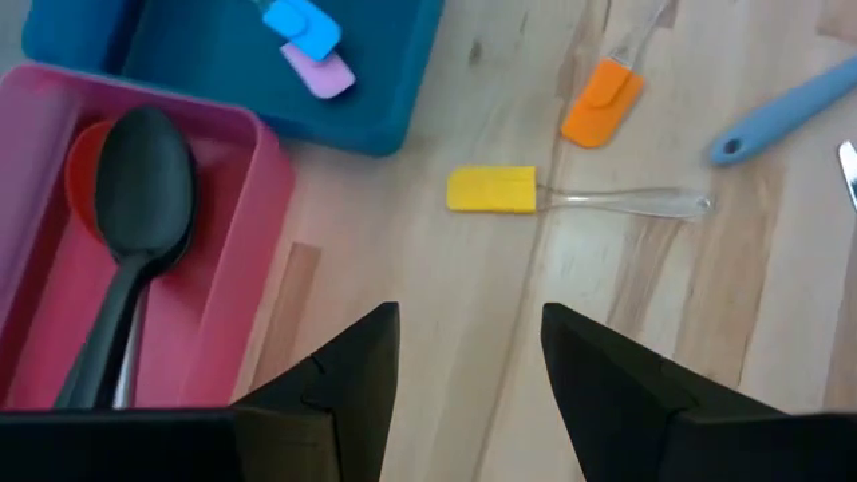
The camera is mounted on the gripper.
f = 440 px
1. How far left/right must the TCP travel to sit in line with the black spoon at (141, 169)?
205 mm left.
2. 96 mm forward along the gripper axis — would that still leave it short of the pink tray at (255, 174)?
Yes.
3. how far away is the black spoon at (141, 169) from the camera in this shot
286 mm.
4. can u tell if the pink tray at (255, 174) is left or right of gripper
Left.
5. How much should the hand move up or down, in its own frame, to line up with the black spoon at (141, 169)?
5 mm up.
